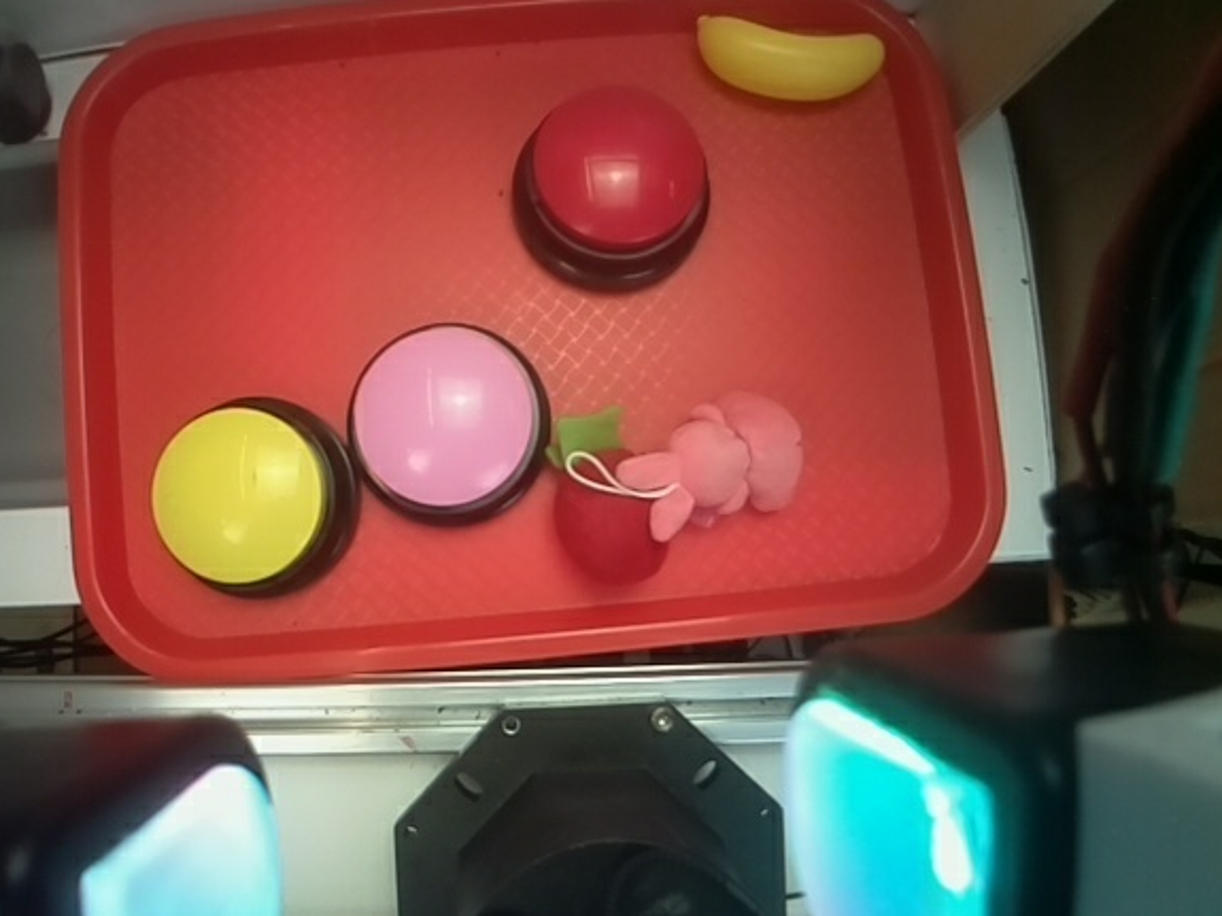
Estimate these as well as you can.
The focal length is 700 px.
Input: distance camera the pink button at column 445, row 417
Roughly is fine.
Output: The camera is 276 millimeters from the pink button at column 445, row 417.
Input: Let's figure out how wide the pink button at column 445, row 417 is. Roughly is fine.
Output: About 81 millimeters across.
